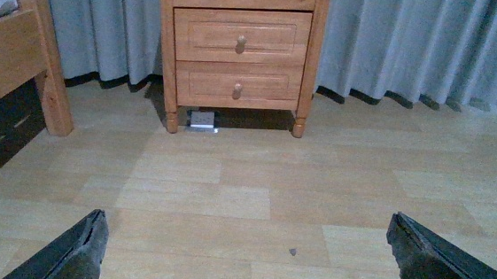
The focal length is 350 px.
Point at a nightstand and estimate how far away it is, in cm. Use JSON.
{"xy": [244, 24], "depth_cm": 95.9}
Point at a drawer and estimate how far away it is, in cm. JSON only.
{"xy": [210, 34], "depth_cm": 97.2}
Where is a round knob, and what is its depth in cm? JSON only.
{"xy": [237, 89], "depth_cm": 105.0}
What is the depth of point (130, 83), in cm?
143.2
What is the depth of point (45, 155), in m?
1.073
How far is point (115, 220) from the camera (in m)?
0.831
